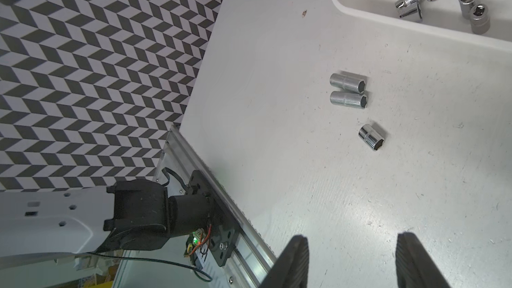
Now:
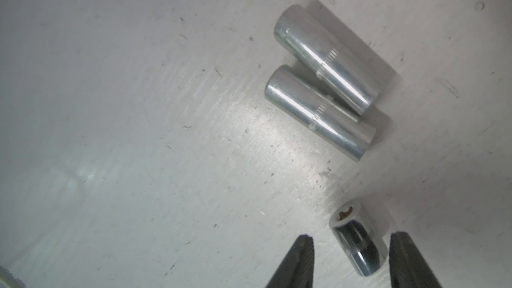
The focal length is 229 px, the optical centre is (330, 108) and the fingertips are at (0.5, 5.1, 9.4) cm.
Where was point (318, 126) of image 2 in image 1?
[347, 103]
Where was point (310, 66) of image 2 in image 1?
[341, 87]
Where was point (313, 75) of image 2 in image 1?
[343, 89]
